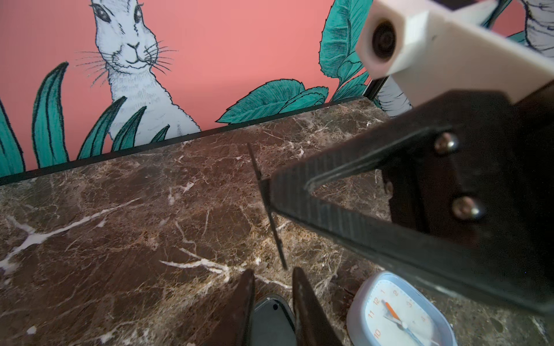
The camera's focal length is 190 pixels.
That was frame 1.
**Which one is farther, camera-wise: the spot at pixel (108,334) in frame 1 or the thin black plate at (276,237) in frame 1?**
the thin black plate at (276,237) in frame 1

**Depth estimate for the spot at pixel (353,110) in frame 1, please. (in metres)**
0.558 m

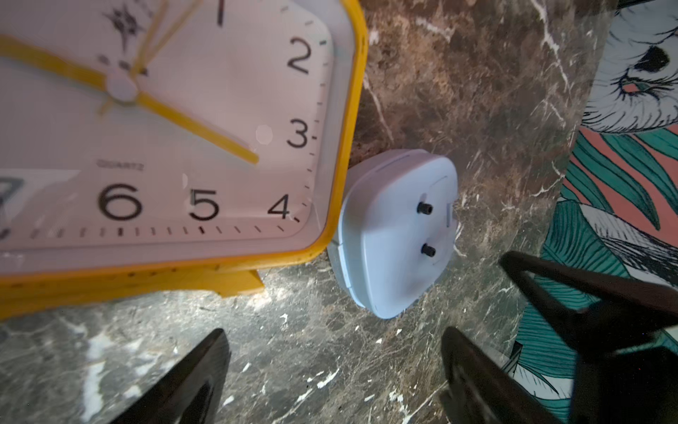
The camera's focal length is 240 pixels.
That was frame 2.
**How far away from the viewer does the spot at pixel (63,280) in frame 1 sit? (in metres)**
0.196 m

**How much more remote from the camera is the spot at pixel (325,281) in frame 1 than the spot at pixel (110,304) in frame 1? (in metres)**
0.061 m

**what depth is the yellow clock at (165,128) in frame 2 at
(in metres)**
0.071 m

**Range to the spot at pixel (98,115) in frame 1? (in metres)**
0.283 m

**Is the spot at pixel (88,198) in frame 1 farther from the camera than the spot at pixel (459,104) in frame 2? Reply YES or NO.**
YES

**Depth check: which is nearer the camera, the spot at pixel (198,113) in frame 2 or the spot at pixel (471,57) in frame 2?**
the spot at pixel (198,113) in frame 2

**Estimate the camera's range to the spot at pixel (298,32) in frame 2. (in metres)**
0.088 m

